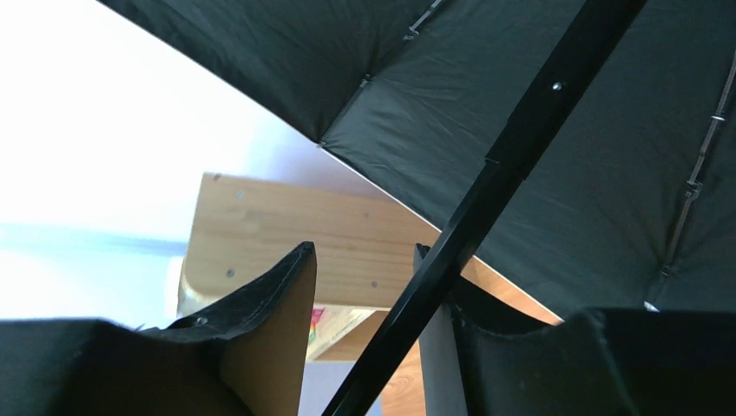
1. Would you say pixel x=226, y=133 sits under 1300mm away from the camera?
yes
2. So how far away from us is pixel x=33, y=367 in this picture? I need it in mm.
32mm
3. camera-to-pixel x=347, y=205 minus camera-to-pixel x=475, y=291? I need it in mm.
547mm
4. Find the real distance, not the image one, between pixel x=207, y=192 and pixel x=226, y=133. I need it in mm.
147mm
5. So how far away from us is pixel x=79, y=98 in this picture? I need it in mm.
567mm
